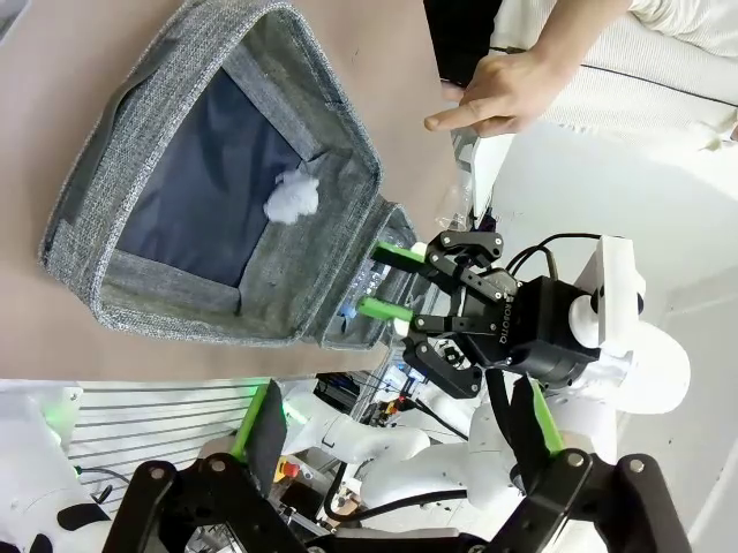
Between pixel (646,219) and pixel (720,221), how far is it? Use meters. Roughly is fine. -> ~0.64 m
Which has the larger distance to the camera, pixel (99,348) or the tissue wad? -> The tissue wad
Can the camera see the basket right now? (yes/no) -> Yes
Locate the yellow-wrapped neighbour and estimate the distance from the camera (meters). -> Yellow-wrapped neighbour not visible
